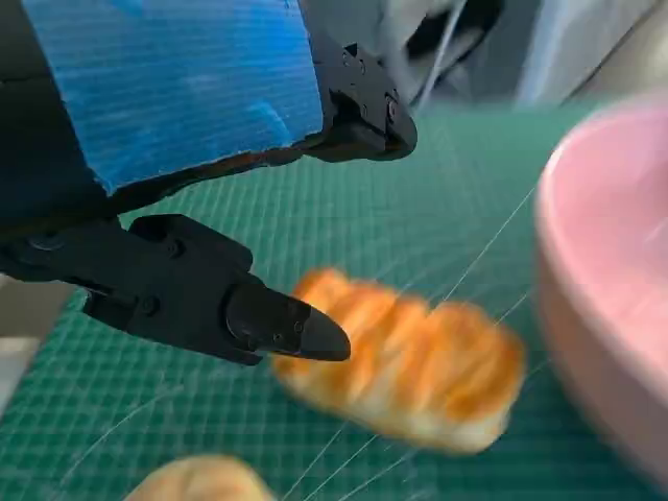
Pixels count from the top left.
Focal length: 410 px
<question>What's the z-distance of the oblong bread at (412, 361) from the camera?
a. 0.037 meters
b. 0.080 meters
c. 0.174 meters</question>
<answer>c</answer>
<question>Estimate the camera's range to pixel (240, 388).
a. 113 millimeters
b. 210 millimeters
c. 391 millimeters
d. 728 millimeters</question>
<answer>b</answer>
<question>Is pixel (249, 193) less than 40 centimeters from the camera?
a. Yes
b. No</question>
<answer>a</answer>
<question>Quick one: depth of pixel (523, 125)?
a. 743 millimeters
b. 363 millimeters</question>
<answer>b</answer>
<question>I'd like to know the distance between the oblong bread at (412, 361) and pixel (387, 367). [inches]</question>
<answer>0.4 inches</answer>
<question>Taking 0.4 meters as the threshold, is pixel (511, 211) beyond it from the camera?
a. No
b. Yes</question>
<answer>a</answer>
